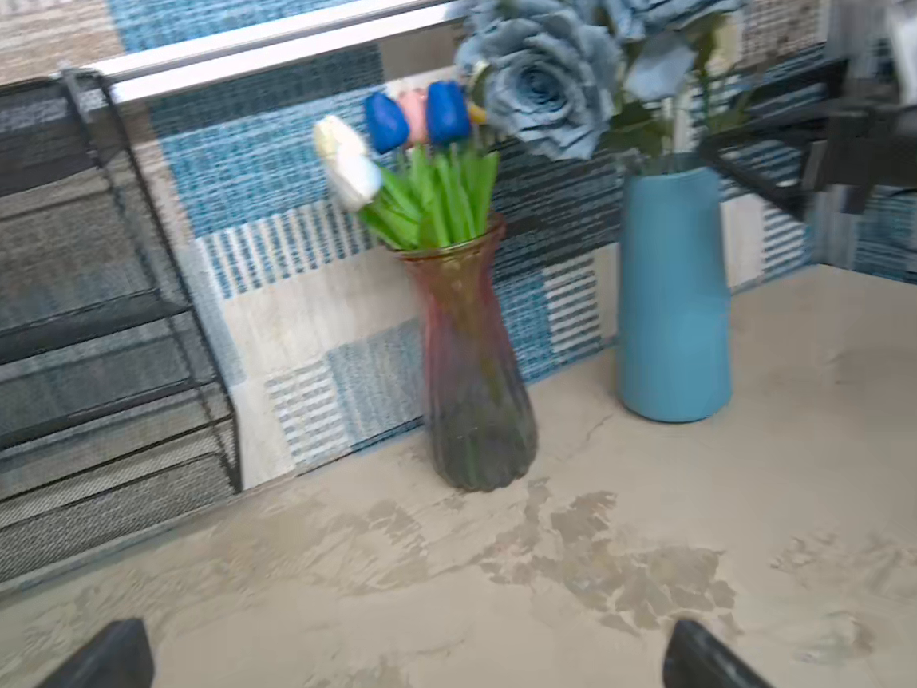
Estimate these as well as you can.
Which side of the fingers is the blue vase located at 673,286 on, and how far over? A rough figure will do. Right 0.23 m.
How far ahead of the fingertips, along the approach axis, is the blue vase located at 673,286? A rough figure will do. ~0.36 m.
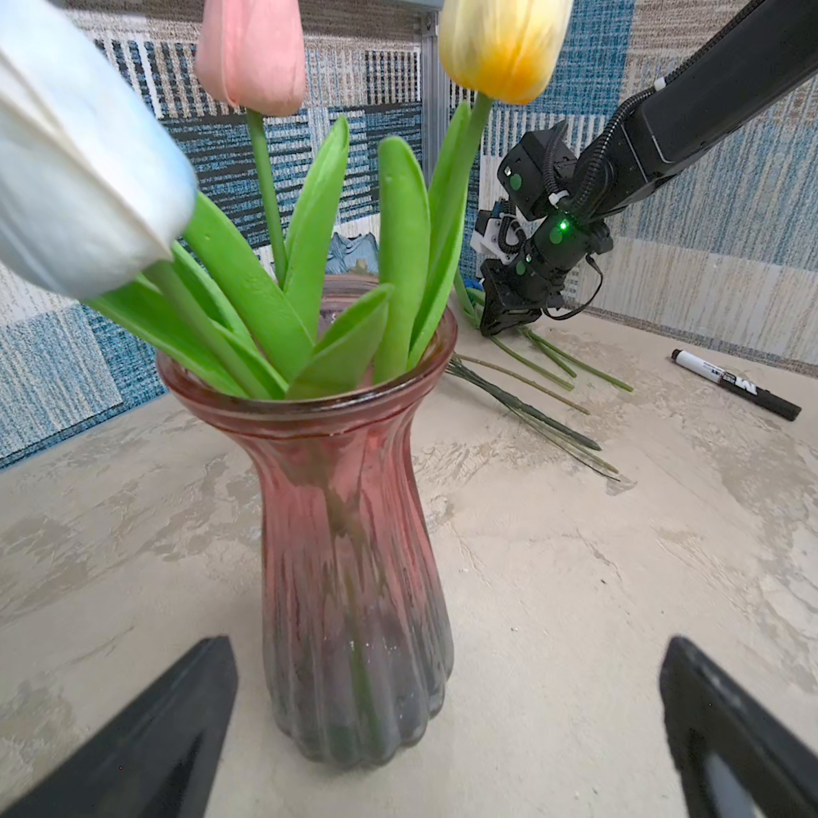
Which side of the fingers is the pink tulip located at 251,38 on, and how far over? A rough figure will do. Left 0.06 m.
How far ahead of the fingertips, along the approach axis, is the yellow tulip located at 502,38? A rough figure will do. ~0.08 m.
